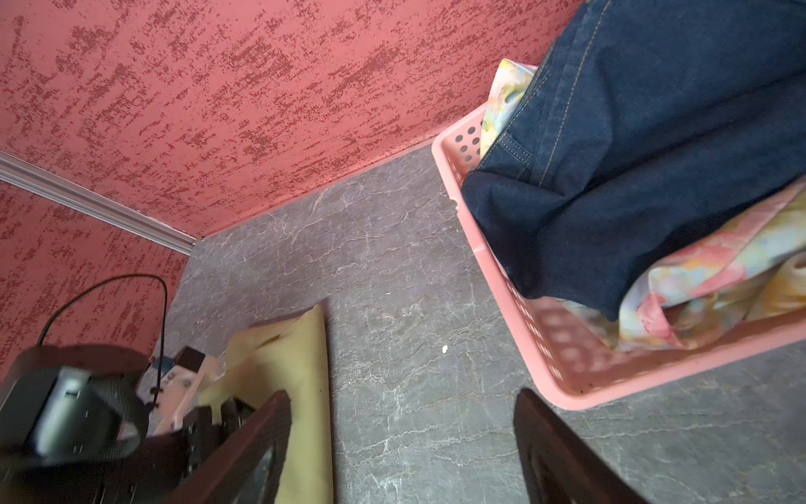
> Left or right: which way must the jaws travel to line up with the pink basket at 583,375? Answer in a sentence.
Measured against the claw, the pink basket at 583,375 lies right.
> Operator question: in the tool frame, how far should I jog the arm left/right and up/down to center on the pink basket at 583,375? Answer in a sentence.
To center the pink basket at 583,375 on the tool axis, the gripper moves 5.8 inches to the right and 3.9 inches down.
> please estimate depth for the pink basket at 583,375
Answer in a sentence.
The range from the camera to the pink basket at 583,375 is 8.9 inches.
